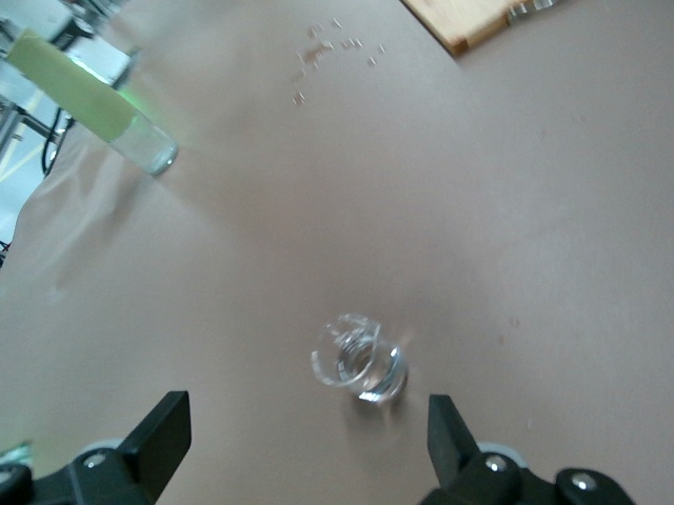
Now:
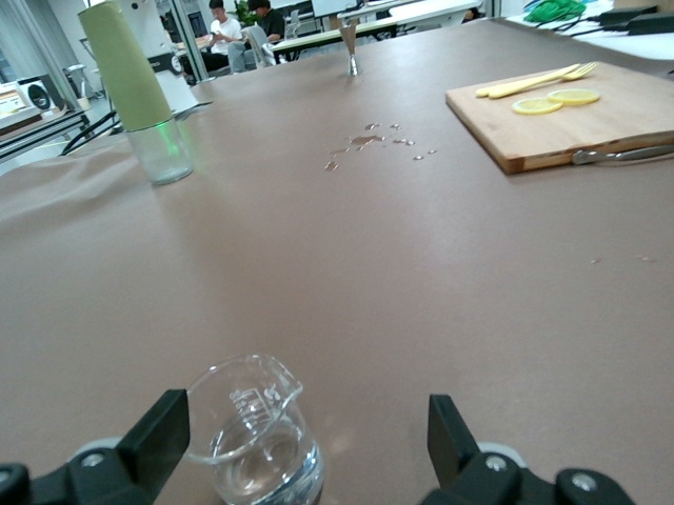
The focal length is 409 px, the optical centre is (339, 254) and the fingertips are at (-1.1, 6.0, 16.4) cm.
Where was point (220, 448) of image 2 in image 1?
[346, 372]
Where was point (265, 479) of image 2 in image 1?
[376, 374]
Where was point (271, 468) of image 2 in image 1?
[374, 368]
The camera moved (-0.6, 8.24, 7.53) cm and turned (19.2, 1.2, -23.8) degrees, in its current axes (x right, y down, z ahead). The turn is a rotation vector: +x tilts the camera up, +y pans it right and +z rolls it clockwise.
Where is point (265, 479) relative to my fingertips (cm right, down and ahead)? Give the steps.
Same point in image 1: (376, 374)
Lens distortion: small
Without the rotation = (376, 374) rotated by (-19.2, -1.2, 23.8) degrees = (281, 546)
Parallax in y = 546 - 479 = 67 px
Pixels from centre = 546 - 254 = 292 px
Depth = (focal length * move down - pixels from centre * move ahead) / parallax = (409 * 8.24 - 292 * 7.53) / 67 = (3370.16 - 2198.76) / 67 = 1171.4 / 67 = 17.5 cm
Right of the camera = (x - centre x) * depth / focal length = (265 - 339) * 17.5 / 409 = -3.2 cm
Down from the camera = (y - centre y) * depth / focal length = (479 - 254) * 17.5 / 409 = 9.6 cm
From the fingertips = (right, down, depth) - fingertips = (-3.2, 9.6, 17.5) - (-1.1, 6.0, 16.4) = (-2.1, 3.6, 1.1) cm
Is that point where the fingertips would close? no
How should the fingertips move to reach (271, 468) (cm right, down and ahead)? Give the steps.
Same point in image 1: (374, 368)
Lens distortion: small
Without the rotation = (374, 368) rotated by (-19.2, -1.2, 23.8) degrees = (282, 537)
Parallax in y = 537 - 468 = 69 px
Pixels from centre = 537 - 254 = 283 px
Depth = (focal length * move down - pixels from centre * move ahead) / parallax = (409 * 8.24 - 283 * 7.53) / 69 = (3370.16 - 2130.99) / 69 = 1239.17 / 69 = 18.0 cm
Right of the camera = (x - centre x) * depth / focal length = (271 - 339) * 18.0 / 409 = -3.0 cm
Down from the camera = (y - centre y) * depth / focal length = (468 - 254) * 18.0 / 409 = 9.4 cm
From the fingertips = (right, down, depth) - fingertips = (-3.0, 9.4, 18.0) - (-1.1, 6.0, 16.4) = (-1.9, 3.4, 1.6) cm
Is that point where the fingertips would close? no
